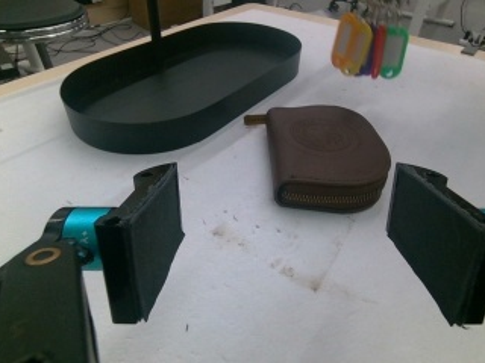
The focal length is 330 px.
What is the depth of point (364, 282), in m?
0.191
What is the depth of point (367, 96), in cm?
37.0
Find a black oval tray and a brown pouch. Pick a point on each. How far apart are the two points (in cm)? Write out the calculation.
Black oval tray: pixel (152, 97), depth ≈ 34.4 cm
Brown pouch: pixel (328, 150), depth ≈ 24.0 cm
Gap across the image ≈ 17.4 cm
Depth gap = 34.4 − 24.0 = 10.4 cm
Straight-line distance = √(gap across the image² + depth gap²) = √(17.4² + 10.4²) = 20.3 cm
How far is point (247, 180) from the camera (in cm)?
25.2
